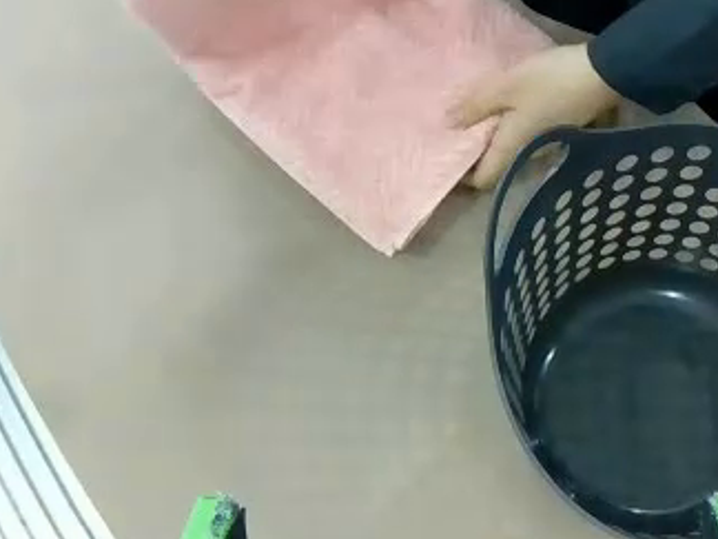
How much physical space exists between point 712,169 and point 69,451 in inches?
20.50

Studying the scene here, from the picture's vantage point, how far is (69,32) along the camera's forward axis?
2.530 feet

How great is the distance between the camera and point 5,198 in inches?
27.96

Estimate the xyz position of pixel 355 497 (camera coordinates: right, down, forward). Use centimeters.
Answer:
(-0.4, 16.6, 56.9)

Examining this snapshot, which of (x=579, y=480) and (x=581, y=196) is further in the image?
(x=579, y=480)

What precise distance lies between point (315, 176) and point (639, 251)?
0.828 ft

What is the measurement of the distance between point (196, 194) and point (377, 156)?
162 mm

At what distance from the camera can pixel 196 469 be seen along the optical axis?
59.4 cm

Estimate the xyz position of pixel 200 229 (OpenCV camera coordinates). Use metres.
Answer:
(-0.133, -0.034, 0.665)

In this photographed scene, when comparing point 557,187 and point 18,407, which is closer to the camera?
point 557,187

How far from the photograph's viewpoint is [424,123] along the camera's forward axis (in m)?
0.642

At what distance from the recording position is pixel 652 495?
0.530 m

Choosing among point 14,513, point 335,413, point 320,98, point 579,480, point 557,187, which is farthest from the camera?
point 14,513

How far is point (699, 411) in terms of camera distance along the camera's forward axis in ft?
1.795

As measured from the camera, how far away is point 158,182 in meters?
0.688

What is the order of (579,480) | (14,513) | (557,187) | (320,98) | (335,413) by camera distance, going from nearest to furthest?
(557,187) → (579,480) → (335,413) → (320,98) → (14,513)

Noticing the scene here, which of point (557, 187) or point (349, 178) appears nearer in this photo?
point (557, 187)

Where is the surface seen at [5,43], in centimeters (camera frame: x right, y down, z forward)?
(-38.2, -24.0, 78.3)

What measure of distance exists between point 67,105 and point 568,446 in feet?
1.809

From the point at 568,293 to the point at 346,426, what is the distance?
19.0cm

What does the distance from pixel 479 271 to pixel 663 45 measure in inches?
8.81

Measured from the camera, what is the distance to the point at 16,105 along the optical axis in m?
0.748

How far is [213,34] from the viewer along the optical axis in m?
0.624
